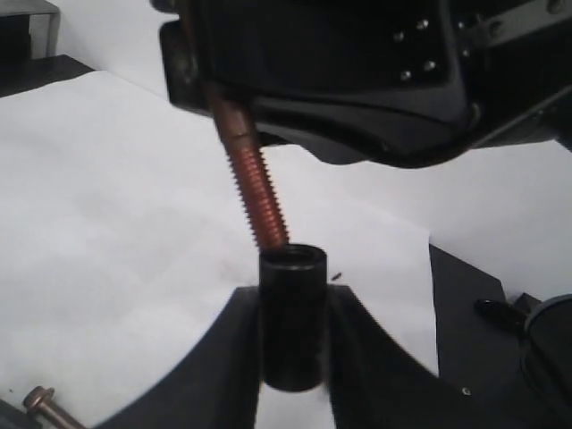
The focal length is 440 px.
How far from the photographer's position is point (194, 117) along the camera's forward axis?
26.46 inches

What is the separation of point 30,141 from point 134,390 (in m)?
0.32

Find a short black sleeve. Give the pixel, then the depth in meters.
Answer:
(294, 323), 0.104 meters

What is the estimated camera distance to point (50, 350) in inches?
12.62

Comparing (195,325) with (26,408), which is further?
(195,325)

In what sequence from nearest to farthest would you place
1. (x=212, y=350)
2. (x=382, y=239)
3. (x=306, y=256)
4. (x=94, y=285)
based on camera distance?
(x=212, y=350), (x=306, y=256), (x=94, y=285), (x=382, y=239)

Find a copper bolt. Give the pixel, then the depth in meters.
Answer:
(255, 183), 0.114 meters

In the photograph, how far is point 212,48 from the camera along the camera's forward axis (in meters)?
0.11

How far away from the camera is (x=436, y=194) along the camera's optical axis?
0.63m

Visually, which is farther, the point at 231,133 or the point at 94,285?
the point at 94,285

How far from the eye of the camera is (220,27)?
0.360 feet

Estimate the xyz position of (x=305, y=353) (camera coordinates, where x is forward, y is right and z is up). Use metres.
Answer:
(0.105, 0.004, -0.038)

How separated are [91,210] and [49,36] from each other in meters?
0.34

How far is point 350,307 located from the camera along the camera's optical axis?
10.0 cm

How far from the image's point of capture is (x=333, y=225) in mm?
599

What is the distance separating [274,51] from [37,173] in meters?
0.43

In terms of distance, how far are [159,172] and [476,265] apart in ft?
1.55

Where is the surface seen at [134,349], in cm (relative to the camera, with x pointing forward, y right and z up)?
(34.7, -11.9, -12.0)

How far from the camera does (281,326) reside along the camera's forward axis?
10.4 cm
